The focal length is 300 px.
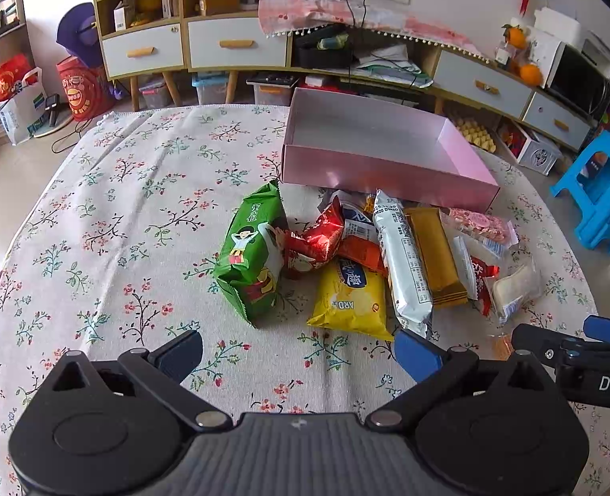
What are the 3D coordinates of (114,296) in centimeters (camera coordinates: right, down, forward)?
(-16.8, 4.1, 22.1)

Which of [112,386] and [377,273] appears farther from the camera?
[377,273]

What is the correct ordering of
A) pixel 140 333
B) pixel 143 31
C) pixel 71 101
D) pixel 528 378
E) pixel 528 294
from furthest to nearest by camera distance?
pixel 71 101 → pixel 143 31 → pixel 528 294 → pixel 140 333 → pixel 528 378

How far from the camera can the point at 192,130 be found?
0.38 metres

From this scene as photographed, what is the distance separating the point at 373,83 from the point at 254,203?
38.59 inches

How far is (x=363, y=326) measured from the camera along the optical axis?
0.677ft

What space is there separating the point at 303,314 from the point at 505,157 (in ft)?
4.51

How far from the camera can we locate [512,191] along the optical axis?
1.277ft

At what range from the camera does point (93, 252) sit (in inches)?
9.61

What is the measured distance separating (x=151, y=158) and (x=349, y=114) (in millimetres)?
296

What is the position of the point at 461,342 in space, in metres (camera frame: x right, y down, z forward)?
(0.140, 0.082, 0.228)

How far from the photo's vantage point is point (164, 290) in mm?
231

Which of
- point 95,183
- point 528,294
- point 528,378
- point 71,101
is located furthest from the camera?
point 71,101

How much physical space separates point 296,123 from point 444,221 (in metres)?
0.25

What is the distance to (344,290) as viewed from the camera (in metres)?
0.22

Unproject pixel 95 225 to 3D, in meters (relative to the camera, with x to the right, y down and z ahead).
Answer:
(-0.227, -0.028, 0.265)

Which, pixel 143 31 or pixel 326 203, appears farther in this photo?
pixel 143 31

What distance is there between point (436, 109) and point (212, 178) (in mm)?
1105

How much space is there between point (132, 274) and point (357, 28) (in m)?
1.11

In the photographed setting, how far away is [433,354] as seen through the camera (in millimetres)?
96

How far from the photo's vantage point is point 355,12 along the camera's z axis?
779mm

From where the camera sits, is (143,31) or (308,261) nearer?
(308,261)

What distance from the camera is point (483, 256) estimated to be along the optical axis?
0.27m
